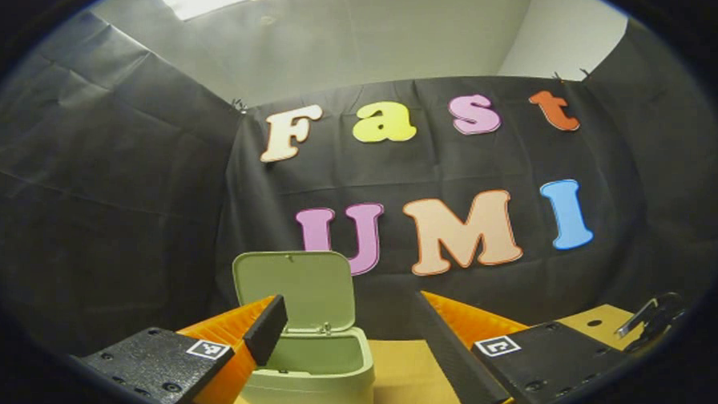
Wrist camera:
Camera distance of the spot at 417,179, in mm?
788 millimeters.
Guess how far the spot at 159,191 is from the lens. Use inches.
24.7 inches or so.
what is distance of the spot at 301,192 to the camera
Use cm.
89.5 centimeters or so.
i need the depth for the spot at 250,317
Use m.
Around 0.110 meters.
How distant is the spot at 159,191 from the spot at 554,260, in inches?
Straight line: 50.1 inches.
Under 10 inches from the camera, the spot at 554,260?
Nope
